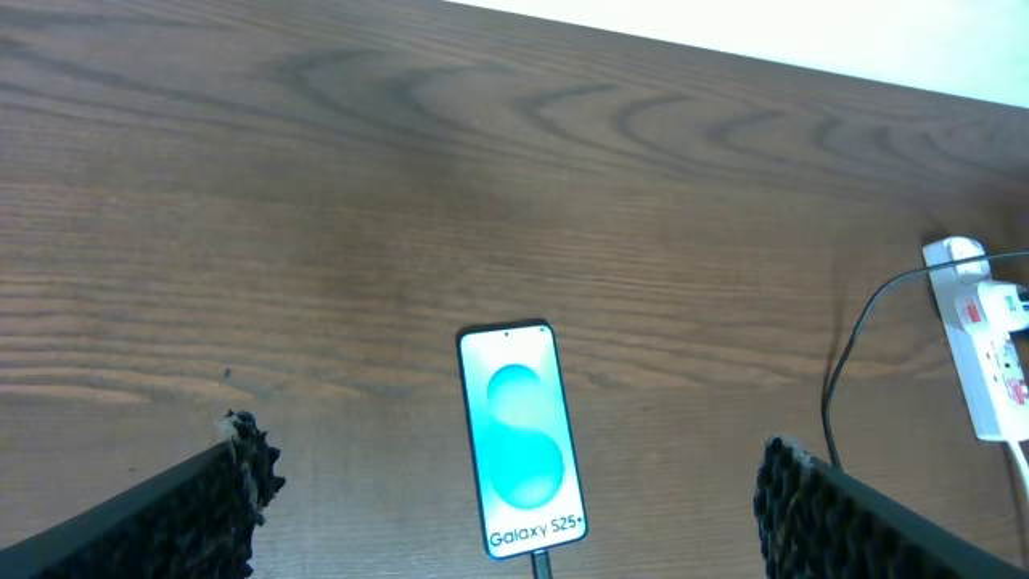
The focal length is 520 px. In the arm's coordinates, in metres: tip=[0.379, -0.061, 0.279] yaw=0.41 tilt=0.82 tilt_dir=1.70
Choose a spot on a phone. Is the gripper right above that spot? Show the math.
Phone: pixel (516, 407)
Going straight down, the gripper lands at: (395, 467)
Gap right in the image ~ 0.083 m
Gap up in the image ~ 0.043 m
Image right, in the arm's axes = (cos(yaw), sin(yaw)) = (cos(0.41), sin(0.41)) = (0.917, 0.399)
Image up, in the arm's axes = (-sin(yaw), cos(yaw)) = (-0.399, 0.917)
Move = gap right * image right + gap up * image up = 0.083 * (0.917, 0.399) + 0.043 * (-0.399, 0.917) = (0.059, 0.073) m
Goal = tip + move = (0.379, -0.061) + (0.059, 0.073) = (0.438, 0.012) m
Length of the move = sqrt(0.059**2 + 0.073**2) = 0.094 m
Lined up (within 0.02 m)? 0.094 >= 0.02, so no
